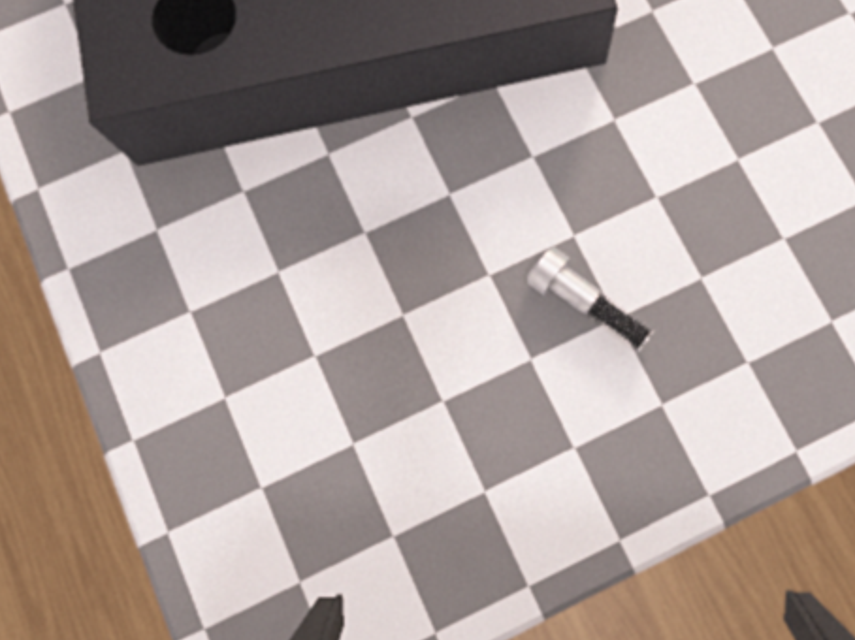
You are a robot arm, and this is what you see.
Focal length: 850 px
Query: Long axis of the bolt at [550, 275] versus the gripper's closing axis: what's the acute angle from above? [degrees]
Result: 38
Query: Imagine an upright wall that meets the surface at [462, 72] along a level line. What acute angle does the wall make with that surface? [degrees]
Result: 0
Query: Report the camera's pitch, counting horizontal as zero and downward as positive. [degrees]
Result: 77
